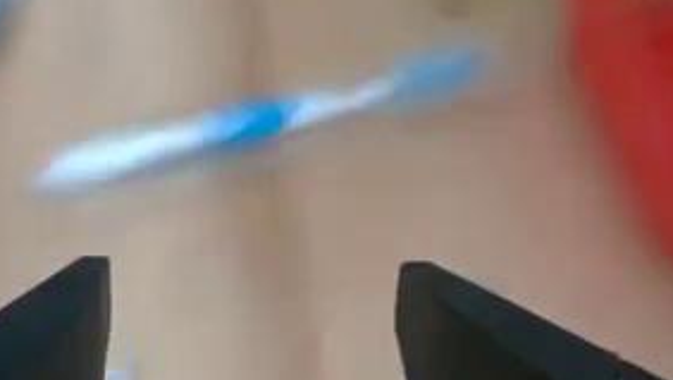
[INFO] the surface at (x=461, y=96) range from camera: 28.7 cm
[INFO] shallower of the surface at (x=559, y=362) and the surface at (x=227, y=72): The surface at (x=559, y=362)
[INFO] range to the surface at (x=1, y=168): 27.0 cm
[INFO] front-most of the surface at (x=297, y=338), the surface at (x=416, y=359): The surface at (x=416, y=359)
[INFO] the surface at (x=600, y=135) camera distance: 28.1 cm
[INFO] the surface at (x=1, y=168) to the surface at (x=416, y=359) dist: 21.5 cm
